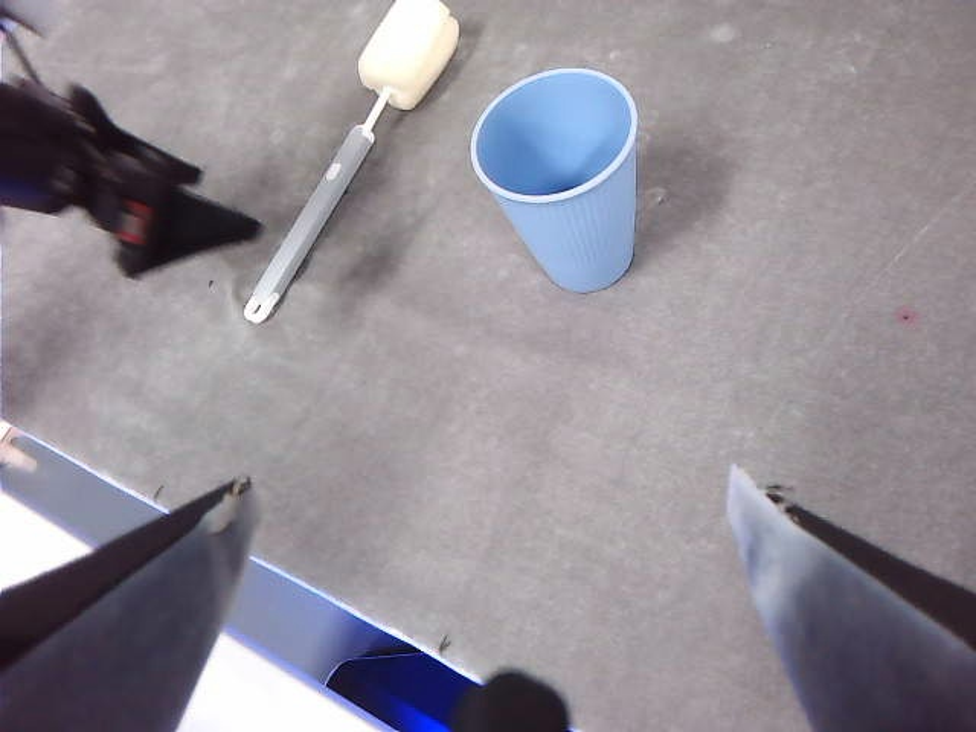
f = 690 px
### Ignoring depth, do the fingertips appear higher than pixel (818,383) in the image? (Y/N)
N.

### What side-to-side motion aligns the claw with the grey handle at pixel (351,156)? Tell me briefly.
10.8 cm left, approximately.

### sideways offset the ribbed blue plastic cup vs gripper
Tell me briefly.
Probably 3.2 cm right.

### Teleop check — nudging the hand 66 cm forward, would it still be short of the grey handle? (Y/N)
N.

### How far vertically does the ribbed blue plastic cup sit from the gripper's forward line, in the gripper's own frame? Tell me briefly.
Approximately 4.1 cm up.

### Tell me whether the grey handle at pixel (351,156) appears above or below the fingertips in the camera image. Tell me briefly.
The grey handle at pixel (351,156) appears above the fingertips in the camera image.

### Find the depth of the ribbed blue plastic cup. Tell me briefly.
Depth: 39.5 cm.

